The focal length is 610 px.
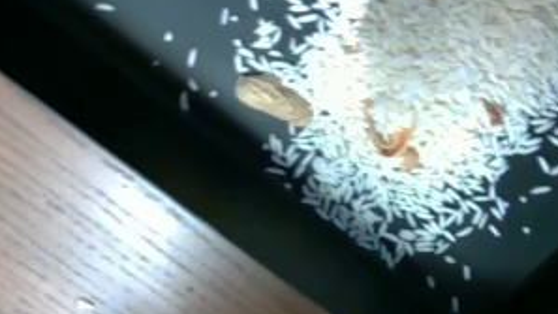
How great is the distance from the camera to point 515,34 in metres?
0.194

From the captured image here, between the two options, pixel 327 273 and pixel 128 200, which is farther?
pixel 128 200

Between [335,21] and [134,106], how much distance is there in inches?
2.88

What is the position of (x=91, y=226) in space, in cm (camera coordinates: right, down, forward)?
(-7.2, 2.7, 24.3)

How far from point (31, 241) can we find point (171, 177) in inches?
3.50

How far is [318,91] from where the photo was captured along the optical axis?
210 millimetres

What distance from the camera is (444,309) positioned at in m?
0.233

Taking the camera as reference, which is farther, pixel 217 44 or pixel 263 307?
pixel 263 307

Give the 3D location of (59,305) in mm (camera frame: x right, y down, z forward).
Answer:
(-89, 61, 257)

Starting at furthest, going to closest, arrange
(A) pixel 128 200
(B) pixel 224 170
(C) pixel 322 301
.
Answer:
(A) pixel 128 200, (B) pixel 224 170, (C) pixel 322 301

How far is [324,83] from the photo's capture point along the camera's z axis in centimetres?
20.9

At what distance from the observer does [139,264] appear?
246 millimetres

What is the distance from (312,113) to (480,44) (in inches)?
2.39

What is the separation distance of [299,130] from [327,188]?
2.4 cm

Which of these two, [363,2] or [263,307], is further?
[263,307]

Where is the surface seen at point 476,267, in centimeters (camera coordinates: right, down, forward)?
(7.6, 4.2, 22.7)

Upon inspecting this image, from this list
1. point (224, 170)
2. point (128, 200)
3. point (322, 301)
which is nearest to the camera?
point (322, 301)

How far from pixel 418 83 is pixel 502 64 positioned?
0.029m

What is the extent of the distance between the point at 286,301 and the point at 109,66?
0.112 metres

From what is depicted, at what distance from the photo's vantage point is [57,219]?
244 mm

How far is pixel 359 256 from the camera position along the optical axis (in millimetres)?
228

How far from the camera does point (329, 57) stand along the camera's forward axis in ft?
0.675

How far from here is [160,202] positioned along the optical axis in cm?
23.7
